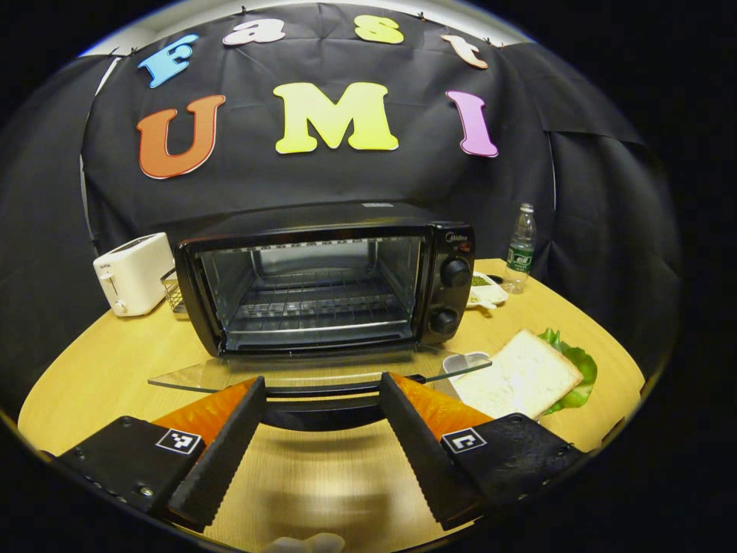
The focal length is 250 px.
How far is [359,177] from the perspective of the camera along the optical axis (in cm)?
59.0

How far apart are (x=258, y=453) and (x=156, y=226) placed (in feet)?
2.28

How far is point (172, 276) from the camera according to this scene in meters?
0.34

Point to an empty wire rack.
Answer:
(318,304)

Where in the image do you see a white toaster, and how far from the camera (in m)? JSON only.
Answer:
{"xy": [133, 272], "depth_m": 0.306}

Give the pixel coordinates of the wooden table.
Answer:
[99, 383]

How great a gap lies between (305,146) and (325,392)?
62.0 centimetres

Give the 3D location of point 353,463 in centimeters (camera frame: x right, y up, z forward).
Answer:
(-0.3, -19.2, 16.1)

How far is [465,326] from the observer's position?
367mm

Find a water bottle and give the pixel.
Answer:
(519, 247)

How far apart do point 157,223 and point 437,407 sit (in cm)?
77.0

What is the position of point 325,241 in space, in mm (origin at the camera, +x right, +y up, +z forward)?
(-38, 36, 218)

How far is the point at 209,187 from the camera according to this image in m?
0.50

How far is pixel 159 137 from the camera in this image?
389 mm

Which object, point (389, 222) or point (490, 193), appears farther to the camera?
point (490, 193)

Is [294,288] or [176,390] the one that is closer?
[176,390]

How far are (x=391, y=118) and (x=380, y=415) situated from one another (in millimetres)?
731

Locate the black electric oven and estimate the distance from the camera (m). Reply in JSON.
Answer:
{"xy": [328, 276], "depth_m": 0.442}

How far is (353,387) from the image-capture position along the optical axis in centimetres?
14.1

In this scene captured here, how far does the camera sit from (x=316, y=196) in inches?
22.88

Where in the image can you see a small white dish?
[464, 359]

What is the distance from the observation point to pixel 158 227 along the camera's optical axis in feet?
1.60

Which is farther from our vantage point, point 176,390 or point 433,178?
point 433,178
